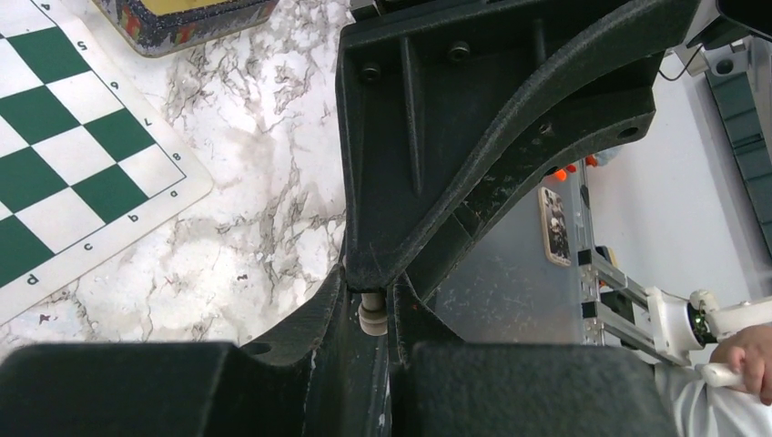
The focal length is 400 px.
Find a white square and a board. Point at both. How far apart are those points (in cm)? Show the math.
White square: at (60, 218), depth ~ 28.2 cm
Board: at (103, 173), depth ~ 30.7 cm
Offset across the image ~ 3.8 cm
Depth offset = 30.7 - 28.2 = 2.5 cm
Total distance = sqrt(offset across the image**2 + depth offset**2) = sqrt(3.8**2 + 2.5**2) = 4.5 cm
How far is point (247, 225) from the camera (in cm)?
37.3
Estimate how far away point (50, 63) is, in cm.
30.5
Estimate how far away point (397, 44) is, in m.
0.123
